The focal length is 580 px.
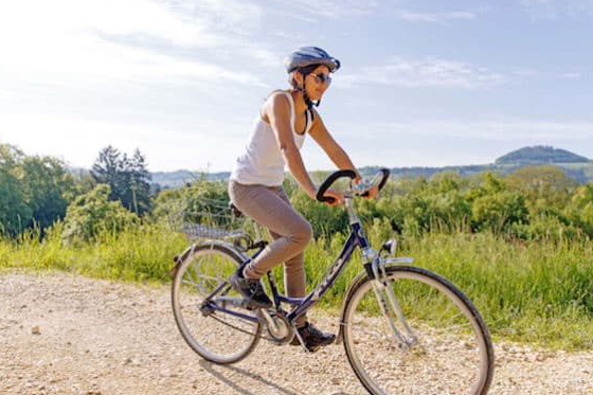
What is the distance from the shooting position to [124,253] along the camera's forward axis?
729 centimetres

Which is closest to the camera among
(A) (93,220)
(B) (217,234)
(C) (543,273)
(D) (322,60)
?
(D) (322,60)

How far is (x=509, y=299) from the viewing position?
5476mm

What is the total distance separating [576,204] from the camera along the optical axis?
36154mm

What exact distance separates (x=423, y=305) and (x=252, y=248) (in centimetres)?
158

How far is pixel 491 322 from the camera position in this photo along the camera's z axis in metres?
5.04

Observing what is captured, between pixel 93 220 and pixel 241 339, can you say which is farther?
pixel 93 220

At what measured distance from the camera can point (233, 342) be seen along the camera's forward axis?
4.52m

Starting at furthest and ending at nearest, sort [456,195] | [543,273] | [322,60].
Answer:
[456,195] → [543,273] → [322,60]

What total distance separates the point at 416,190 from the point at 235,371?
85.4 feet

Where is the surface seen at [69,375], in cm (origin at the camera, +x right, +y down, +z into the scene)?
(-154, 121, 397)

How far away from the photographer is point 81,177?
76409 mm

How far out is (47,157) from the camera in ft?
164

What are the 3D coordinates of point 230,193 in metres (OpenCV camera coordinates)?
(-0.43, -0.03, 3.82)

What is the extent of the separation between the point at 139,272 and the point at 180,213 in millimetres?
2920

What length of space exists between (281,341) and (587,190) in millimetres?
42638

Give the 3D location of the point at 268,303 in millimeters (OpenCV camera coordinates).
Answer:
(-183, 690, 3791)

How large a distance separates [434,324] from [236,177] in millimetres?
2024

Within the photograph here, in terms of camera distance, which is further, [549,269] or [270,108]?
[549,269]

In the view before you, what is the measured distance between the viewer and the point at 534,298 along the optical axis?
214 inches

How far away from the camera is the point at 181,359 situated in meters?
4.34

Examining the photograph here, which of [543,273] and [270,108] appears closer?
[270,108]

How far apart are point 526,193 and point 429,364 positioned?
38.2 m
